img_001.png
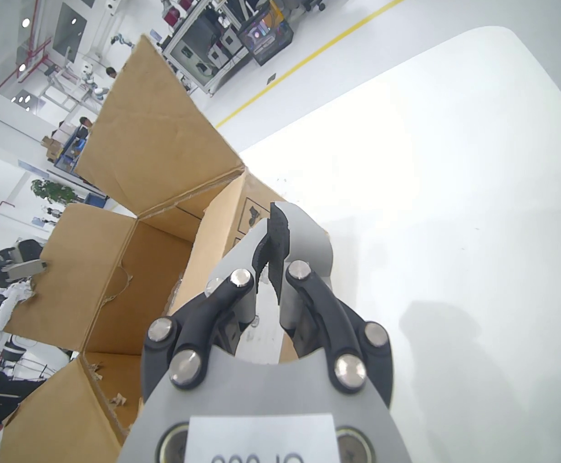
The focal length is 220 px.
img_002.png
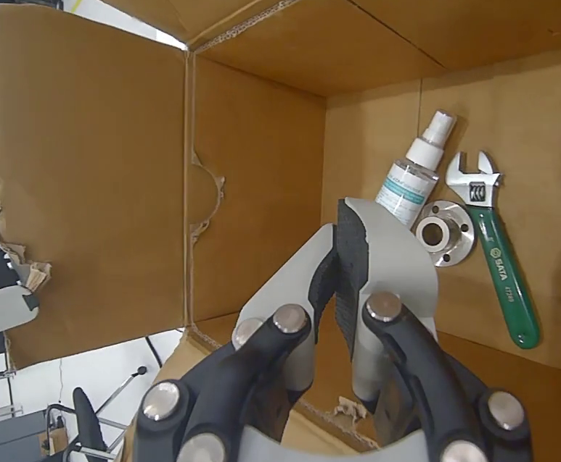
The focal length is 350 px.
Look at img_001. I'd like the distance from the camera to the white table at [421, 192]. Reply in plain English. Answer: The picture puts the white table at [421, 192] at a depth of 24.4 centimeters.
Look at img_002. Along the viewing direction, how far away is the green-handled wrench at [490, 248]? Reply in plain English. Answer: From the look of it, the green-handled wrench at [490, 248] is 23.5 centimeters from the camera.
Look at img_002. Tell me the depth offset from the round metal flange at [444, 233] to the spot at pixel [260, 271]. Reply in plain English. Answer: The range offset of the spot at pixel [260, 271] beyond the round metal flange at [444, 233] is 9.1 centimeters.
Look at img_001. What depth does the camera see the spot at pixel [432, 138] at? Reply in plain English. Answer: The camera is separated from the spot at pixel [432, 138] by 25.8 centimeters.
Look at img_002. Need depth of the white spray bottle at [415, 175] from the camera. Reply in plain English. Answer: From the lens, the white spray bottle at [415, 175] is about 26.1 centimeters away.
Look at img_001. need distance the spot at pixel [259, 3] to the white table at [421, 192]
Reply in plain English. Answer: The distance from the spot at pixel [259, 3] to the white table at [421, 192] is 310.9 centimeters.
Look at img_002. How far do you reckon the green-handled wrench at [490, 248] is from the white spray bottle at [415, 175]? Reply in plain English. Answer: The actual distance between the green-handled wrench at [490, 248] and the white spray bottle at [415, 175] is close to 8.0 centimeters.
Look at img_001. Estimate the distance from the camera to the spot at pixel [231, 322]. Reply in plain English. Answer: The camera depth at the spot at pixel [231, 322] is 7.9 centimeters.
